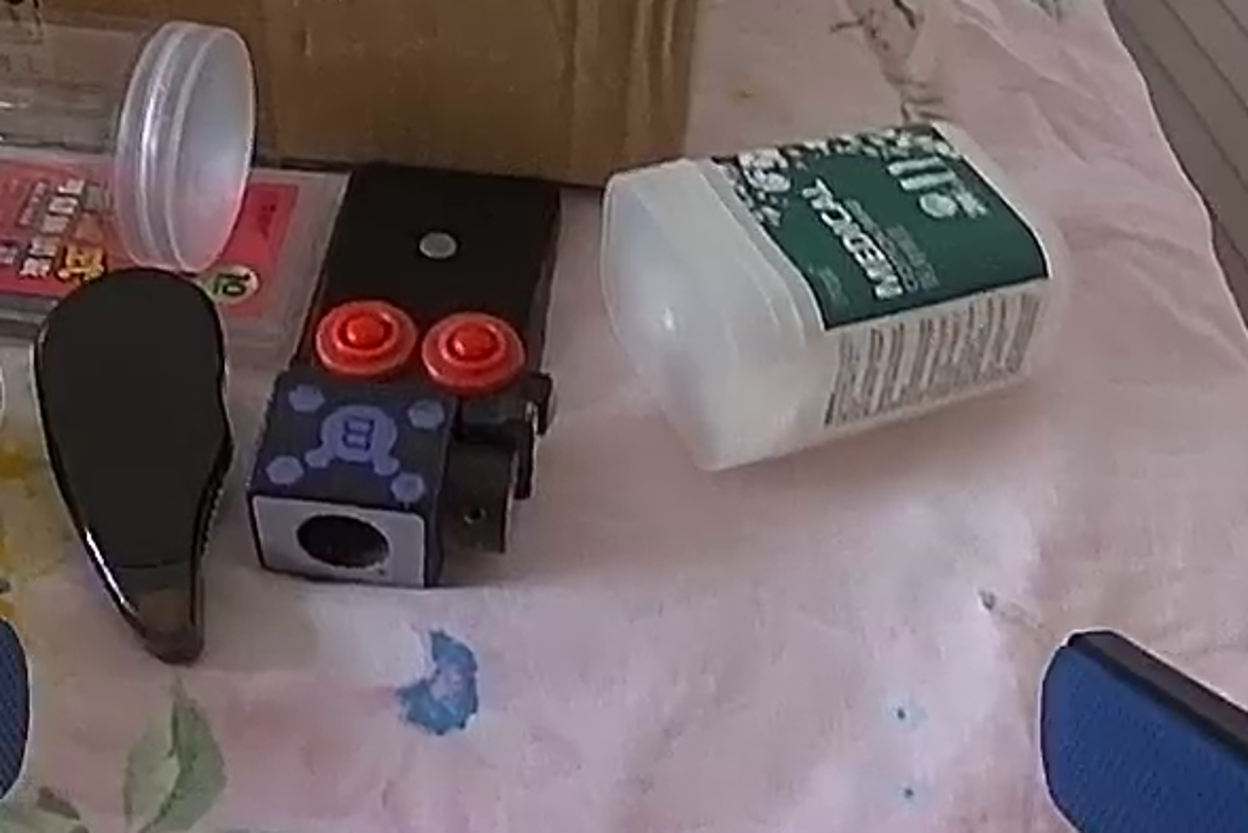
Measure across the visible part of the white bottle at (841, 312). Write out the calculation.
Real size: about 6.2 cm
Edge pixels: (799, 144), (869, 424)
Size in pixels = sqrt((869 - 799)^2 + (424 - 144)^2) = 289 px
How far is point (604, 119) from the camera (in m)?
0.365
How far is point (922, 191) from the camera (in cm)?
32.8
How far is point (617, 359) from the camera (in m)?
0.347
